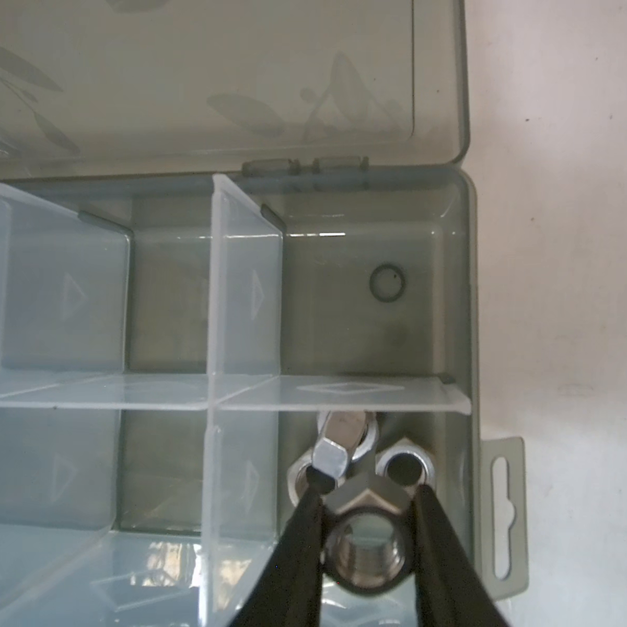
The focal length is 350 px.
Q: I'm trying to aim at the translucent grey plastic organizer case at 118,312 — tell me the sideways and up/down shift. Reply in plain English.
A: Roughly 107 millimetres left and 19 millimetres up.
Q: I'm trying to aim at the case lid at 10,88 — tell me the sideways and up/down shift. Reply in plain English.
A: Roughly 185 millimetres left and 103 millimetres up.
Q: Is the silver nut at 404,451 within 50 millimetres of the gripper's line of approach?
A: yep
